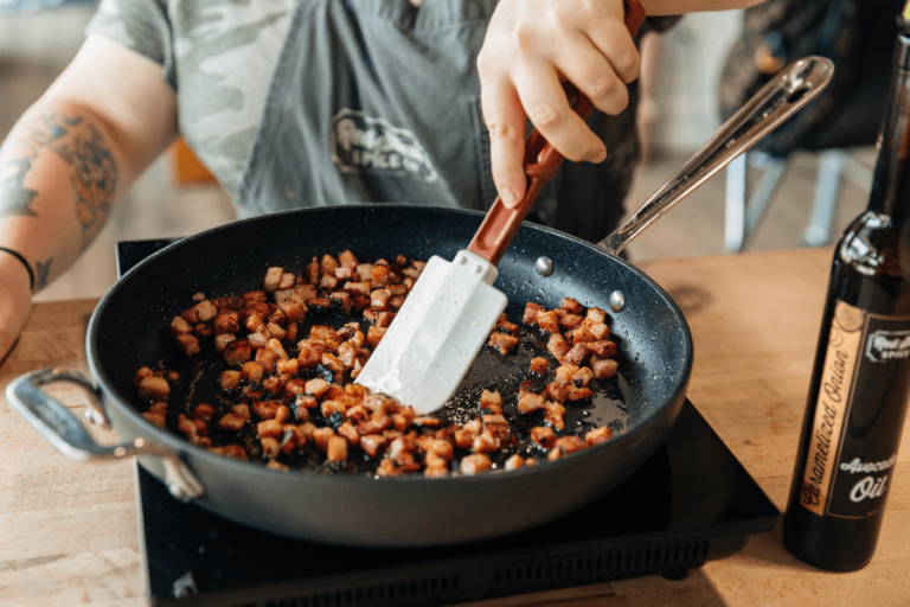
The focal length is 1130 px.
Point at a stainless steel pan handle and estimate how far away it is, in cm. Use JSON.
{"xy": [730, 140], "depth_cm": 67.9}
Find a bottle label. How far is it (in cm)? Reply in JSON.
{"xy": [857, 413], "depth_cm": 52.6}
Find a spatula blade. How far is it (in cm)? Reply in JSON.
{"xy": [436, 332], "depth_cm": 62.6}
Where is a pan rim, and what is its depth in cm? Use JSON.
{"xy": [365, 478], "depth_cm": 47.9}
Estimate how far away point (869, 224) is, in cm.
50.4
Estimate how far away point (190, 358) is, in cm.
66.9
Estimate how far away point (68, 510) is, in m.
0.600
